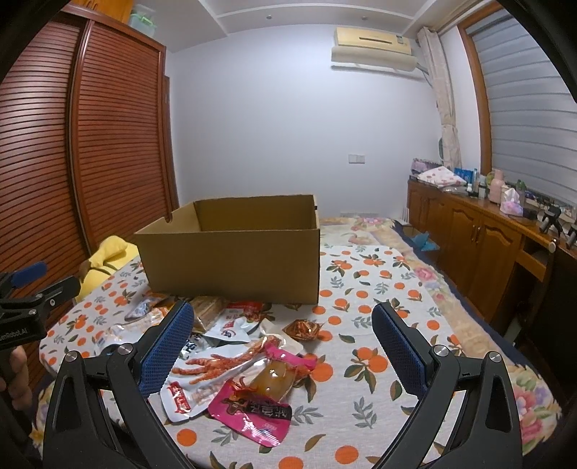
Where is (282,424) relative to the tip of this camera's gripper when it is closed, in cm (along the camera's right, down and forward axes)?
(-0.1, 13.3, 2.3)

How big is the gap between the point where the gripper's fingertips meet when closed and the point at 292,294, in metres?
0.20

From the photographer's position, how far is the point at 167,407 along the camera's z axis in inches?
6.00

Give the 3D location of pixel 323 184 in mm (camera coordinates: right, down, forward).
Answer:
(417, -560, 2184)

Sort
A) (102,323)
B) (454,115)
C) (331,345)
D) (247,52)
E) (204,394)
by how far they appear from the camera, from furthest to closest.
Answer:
(247,52) > (454,115) > (102,323) > (331,345) > (204,394)

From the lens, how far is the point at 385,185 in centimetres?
211.3

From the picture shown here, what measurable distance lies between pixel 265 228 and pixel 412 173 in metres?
2.17

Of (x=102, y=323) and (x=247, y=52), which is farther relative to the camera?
(x=247, y=52)

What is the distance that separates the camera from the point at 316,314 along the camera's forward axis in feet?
1.02

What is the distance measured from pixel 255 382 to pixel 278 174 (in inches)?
84.88

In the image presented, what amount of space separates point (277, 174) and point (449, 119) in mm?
1839

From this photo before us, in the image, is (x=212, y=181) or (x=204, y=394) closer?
(x=204, y=394)

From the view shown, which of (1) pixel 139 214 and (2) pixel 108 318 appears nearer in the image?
(2) pixel 108 318

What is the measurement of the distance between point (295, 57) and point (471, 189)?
6.627 feet

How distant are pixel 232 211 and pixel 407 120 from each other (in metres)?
2.25

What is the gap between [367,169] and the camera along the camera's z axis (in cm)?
207.7

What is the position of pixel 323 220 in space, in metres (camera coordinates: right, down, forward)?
(0.296, -0.137, 1.597)

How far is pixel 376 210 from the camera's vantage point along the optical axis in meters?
2.23

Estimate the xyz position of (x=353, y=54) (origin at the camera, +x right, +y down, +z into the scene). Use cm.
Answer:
(67.3, -174.9, 148.1)

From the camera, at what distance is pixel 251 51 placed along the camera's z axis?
168.2 centimetres

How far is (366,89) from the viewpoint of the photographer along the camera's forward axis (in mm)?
1749

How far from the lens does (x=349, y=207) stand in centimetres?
225.5

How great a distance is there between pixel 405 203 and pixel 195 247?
7.892 ft

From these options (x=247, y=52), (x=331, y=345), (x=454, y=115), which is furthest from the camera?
(x=247, y=52)

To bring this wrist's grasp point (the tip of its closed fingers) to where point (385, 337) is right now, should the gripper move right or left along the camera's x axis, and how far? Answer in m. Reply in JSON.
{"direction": "right", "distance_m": 0.046}

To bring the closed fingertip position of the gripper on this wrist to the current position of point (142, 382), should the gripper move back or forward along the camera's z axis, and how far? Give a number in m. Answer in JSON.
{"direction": "back", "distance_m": 0.077}

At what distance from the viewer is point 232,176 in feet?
7.31
